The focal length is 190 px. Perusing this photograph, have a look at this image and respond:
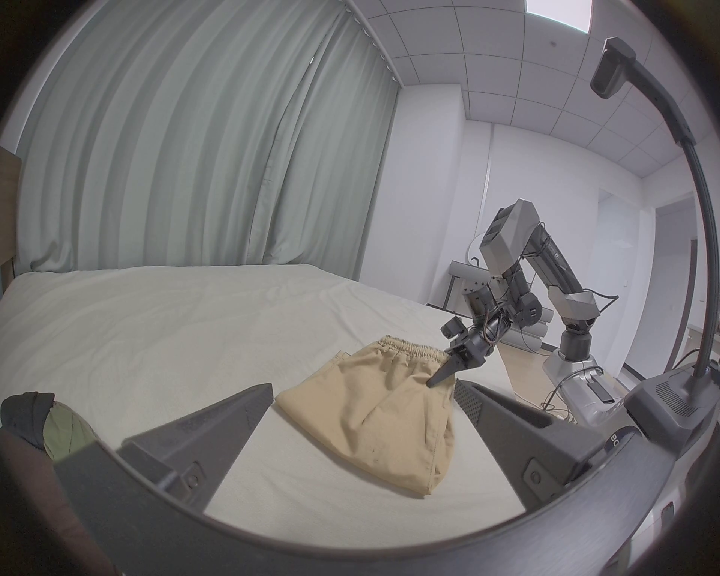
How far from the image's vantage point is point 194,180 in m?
0.720

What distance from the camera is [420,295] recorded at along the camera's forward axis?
219.4cm

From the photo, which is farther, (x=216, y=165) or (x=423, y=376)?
(x=216, y=165)

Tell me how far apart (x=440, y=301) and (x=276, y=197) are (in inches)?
91.04

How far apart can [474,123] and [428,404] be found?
141.27 inches

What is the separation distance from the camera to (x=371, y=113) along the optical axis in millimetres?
1589

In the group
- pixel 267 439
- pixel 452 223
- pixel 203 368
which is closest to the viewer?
pixel 267 439

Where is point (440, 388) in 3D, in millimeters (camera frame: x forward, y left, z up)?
(319, -148, -183)

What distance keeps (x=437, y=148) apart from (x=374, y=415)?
8.199ft

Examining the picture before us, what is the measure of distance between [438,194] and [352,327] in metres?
1.928

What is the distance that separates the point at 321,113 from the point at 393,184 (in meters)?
1.133

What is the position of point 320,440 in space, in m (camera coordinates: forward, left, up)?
(0.222, 0.054, -0.209)

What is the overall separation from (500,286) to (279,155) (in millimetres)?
1347

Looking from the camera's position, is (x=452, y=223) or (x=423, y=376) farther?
(x=452, y=223)

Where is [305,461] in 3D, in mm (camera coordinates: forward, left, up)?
(193, 69, -221)

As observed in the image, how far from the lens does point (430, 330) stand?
74.0cm

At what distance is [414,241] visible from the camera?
207.6 centimetres

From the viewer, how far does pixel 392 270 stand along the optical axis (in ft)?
7.217

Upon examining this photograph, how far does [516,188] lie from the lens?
2026mm

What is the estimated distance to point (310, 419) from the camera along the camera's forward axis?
0.789 feet

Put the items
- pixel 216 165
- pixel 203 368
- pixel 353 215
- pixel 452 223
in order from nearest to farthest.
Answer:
pixel 203 368
pixel 216 165
pixel 353 215
pixel 452 223

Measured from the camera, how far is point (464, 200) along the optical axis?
91.75 inches

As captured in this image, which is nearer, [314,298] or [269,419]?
[269,419]
